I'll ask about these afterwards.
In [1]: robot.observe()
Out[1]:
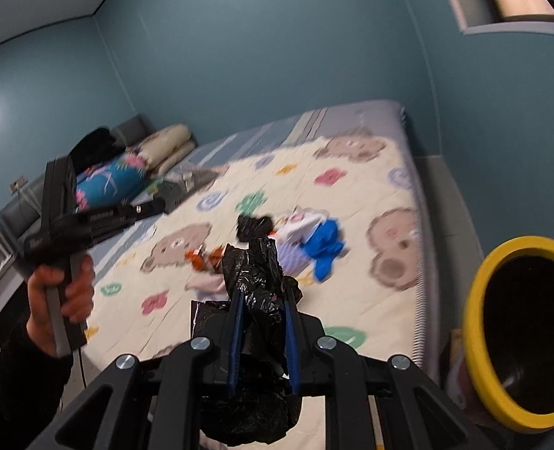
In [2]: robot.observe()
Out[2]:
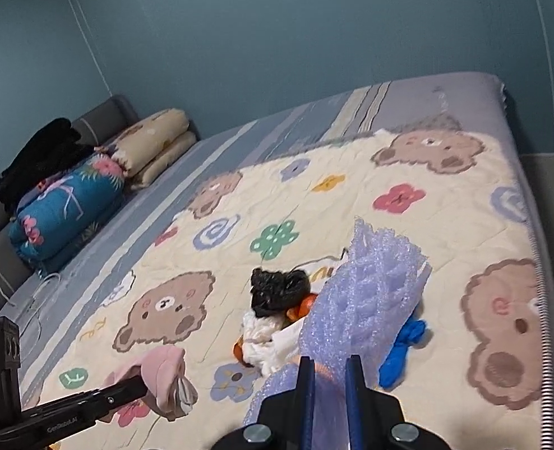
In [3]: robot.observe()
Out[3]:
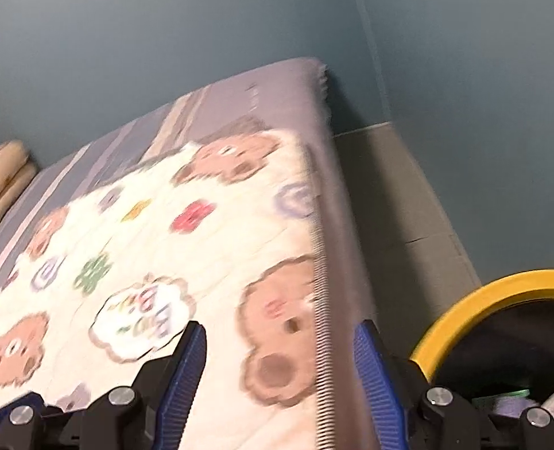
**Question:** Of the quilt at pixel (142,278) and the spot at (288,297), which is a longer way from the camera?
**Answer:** the quilt at pixel (142,278)

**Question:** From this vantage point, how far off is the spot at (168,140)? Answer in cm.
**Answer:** approx. 115.6cm

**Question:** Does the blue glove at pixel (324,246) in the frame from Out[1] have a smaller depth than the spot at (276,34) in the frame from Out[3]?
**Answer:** yes

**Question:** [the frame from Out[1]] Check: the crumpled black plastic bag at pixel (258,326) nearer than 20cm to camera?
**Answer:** yes

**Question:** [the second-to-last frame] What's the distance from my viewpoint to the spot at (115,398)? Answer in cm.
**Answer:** approx. 23.4cm

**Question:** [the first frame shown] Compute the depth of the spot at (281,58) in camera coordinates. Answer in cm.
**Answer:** approx. 147.2cm

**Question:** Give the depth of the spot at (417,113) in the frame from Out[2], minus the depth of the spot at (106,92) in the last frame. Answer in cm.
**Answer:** -67.1cm

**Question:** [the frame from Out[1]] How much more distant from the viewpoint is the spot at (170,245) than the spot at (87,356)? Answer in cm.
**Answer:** approx. 30.1cm

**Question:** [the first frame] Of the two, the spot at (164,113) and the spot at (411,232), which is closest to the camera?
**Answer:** the spot at (411,232)

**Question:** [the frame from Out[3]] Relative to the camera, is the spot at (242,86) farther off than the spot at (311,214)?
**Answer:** yes

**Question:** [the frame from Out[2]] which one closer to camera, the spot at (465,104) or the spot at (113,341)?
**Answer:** the spot at (113,341)

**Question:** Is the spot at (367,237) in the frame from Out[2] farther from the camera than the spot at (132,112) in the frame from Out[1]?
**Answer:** no

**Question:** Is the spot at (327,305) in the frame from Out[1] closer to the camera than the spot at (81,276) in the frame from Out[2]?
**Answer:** yes

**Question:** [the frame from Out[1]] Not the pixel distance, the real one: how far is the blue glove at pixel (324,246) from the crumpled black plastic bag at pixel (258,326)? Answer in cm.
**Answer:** approx. 30.7cm

